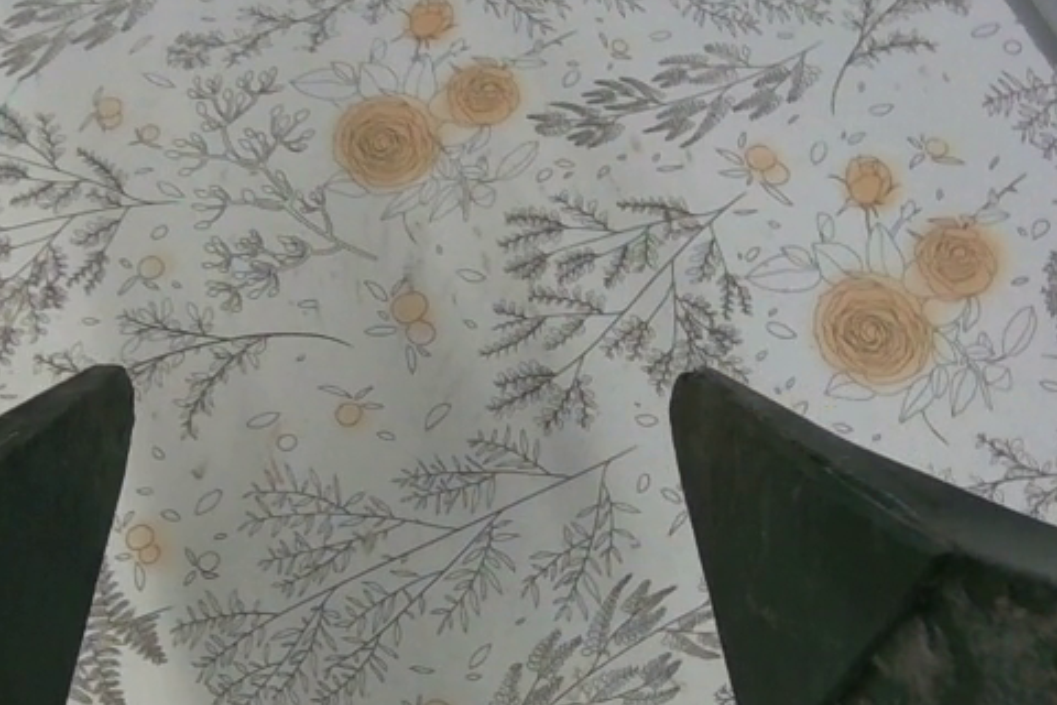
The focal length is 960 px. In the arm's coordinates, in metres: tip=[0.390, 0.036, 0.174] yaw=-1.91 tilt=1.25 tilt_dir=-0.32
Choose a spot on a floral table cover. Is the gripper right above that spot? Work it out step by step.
Floral table cover: at (419, 87)
Spot straight below the gripper: (436, 524)
Error right in the image ≈ -0.005 m
Error up in the image ≈ 0.162 m
Image right, in the arm's axes = (cos(yaw), sin(yaw)) = (cos(-1.91), sin(-1.91)) = (-0.333, -0.943)
Image up, in the arm's axes = (-sin(yaw), cos(yaw)) = (0.943, -0.333)
Move = error right × image right + error up × image up = -0.005 × (-0.333, -0.943) + 0.162 × (0.943, -0.333) = (0.154, -0.049) m
New position = tip + move = (0.390, 0.036) + (0.154, -0.049) = (0.544, -0.013) m
Length of the move = √(0.154² + (-0.049)²) = 0.162 m
Lined up (within 0.02 m)? 0.162 ≥ 0.02, so no
